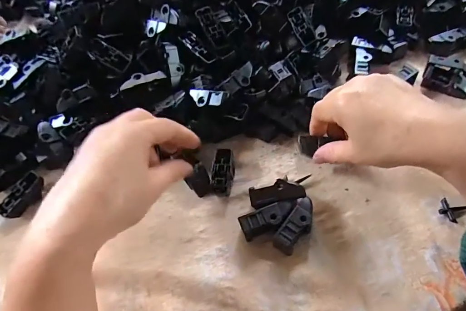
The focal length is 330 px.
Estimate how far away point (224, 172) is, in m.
0.305
